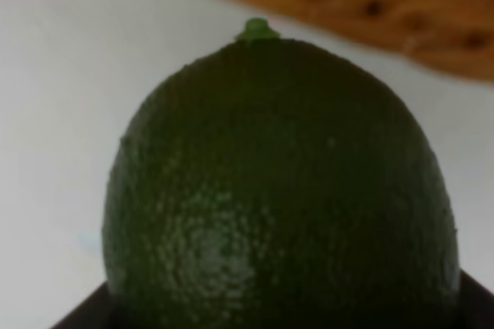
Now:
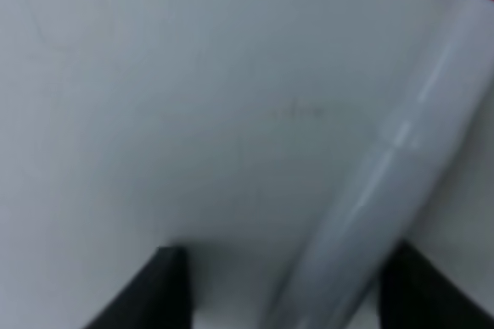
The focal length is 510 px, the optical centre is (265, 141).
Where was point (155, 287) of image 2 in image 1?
on the gripper
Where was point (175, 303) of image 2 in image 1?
on the gripper
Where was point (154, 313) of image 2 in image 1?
on the gripper
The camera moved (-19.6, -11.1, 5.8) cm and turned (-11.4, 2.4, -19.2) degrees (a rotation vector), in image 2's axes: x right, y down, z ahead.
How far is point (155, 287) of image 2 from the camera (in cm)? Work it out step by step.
Match in image 1: it moves with the camera, so can't triangulate
Estimated depth ≈ 9.6 cm
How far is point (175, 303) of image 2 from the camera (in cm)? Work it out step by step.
Match in image 1: it moves with the camera, so can't triangulate
Estimated depth ≈ 10.5 cm
